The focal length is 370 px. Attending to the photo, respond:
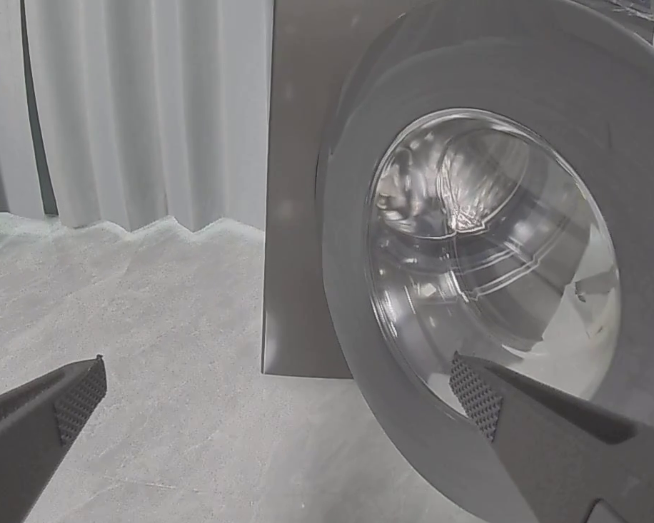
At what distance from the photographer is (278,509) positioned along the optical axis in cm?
56.7

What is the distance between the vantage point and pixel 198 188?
106.7 cm

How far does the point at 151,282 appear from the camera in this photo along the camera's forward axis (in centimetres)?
94.9

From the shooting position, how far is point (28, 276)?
2.817 feet

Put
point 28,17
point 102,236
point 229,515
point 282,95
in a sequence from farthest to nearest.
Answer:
1. point 102,236
2. point 28,17
3. point 229,515
4. point 282,95

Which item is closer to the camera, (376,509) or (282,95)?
(282,95)

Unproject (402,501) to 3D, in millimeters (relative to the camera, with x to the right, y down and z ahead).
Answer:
(135, 412, 601)

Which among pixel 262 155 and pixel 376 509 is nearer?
pixel 376 509

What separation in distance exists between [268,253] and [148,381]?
1.327 feet

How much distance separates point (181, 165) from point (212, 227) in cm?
25.3

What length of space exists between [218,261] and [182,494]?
0.649m

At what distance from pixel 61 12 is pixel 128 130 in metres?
0.394

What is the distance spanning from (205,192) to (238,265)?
0.828 ft

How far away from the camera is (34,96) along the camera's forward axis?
80.1cm

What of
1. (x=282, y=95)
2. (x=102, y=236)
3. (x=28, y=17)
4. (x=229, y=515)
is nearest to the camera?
(x=282, y=95)

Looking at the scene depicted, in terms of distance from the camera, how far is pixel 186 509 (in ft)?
1.755

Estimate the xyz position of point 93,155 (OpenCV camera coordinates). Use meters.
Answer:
(-0.699, -0.297, 0.948)

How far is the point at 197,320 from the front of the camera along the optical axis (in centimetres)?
87.0

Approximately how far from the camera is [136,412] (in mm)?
652

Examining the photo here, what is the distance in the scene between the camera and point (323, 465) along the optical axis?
641mm

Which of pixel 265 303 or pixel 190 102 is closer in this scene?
pixel 265 303

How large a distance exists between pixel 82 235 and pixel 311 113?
98.8 centimetres

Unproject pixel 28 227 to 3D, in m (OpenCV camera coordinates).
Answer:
(-1.011, -0.070, 1.027)
